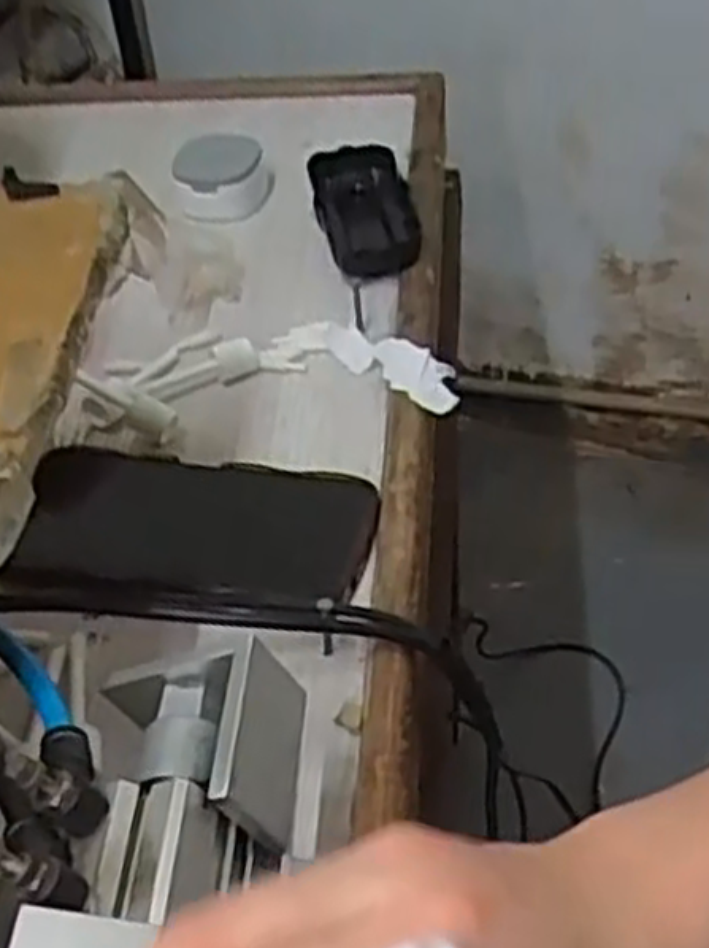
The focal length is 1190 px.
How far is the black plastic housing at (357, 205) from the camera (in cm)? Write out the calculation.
Endpoints: (345, 145), (386, 278)
True size ≈ 8.2 cm
Size in pixels = √((386 - 345)² + (278 - 145)²) = 139 px
Depth = focal length · true size / size in pixels = 1190 · 8.2 / 139 = 70.2 cm
